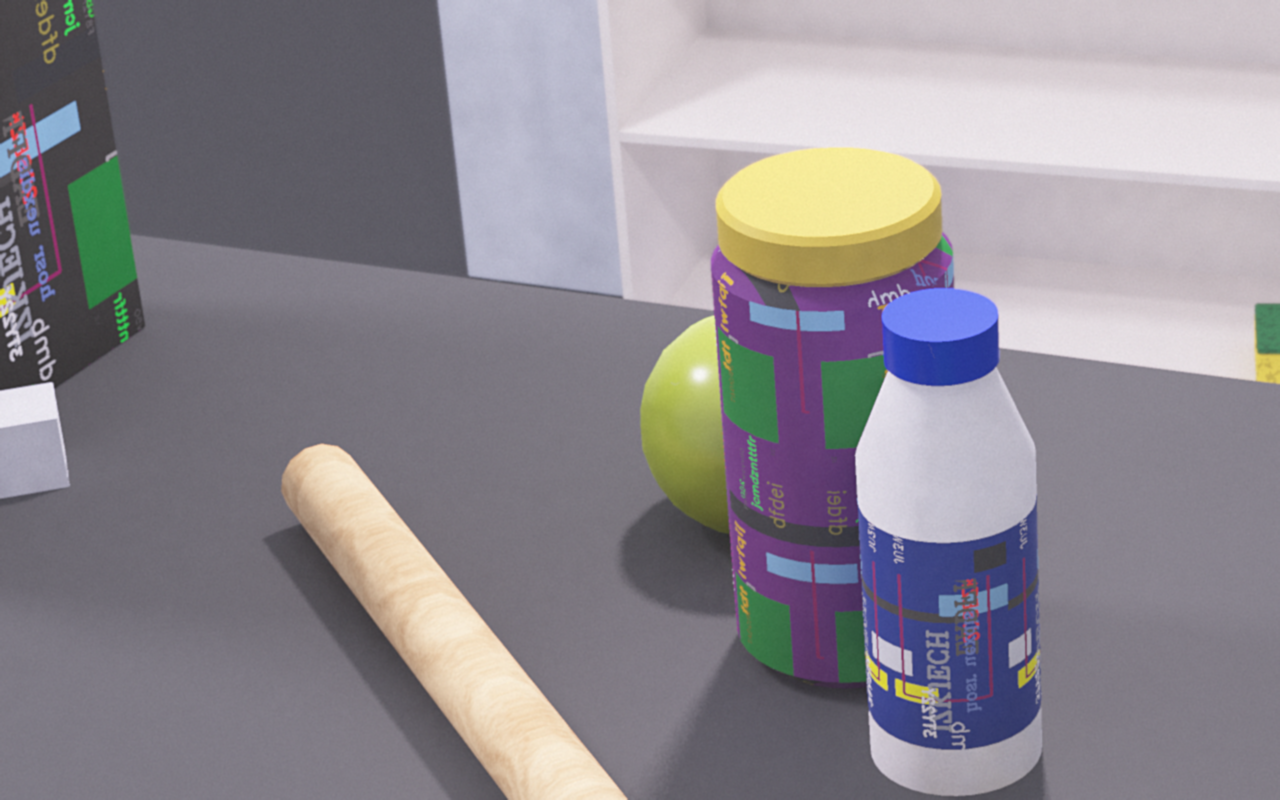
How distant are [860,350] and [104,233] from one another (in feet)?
1.20

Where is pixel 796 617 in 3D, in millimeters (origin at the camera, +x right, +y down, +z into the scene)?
(44, 61, 933)

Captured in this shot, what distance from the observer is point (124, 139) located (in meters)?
3.26

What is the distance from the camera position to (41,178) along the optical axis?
3.676 feet

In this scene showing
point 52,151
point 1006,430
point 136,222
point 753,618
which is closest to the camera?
point 1006,430

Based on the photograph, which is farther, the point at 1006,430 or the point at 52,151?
the point at 52,151

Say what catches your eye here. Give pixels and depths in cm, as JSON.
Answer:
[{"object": "jar", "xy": [810, 382], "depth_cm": 89.4}]

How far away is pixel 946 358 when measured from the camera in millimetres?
843

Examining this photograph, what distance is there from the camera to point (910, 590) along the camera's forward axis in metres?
0.87

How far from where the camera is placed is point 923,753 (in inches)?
35.14

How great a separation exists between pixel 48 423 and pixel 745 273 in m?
0.29

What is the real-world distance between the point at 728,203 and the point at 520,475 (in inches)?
7.77

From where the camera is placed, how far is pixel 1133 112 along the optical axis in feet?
7.50

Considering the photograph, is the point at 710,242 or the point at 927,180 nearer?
the point at 927,180

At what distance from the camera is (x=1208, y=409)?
1.07 m

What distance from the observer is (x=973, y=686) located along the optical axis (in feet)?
2.89

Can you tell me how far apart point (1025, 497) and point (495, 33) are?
77.62 inches

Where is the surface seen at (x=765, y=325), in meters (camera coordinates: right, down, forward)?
(0.034, -0.020, 0.891)
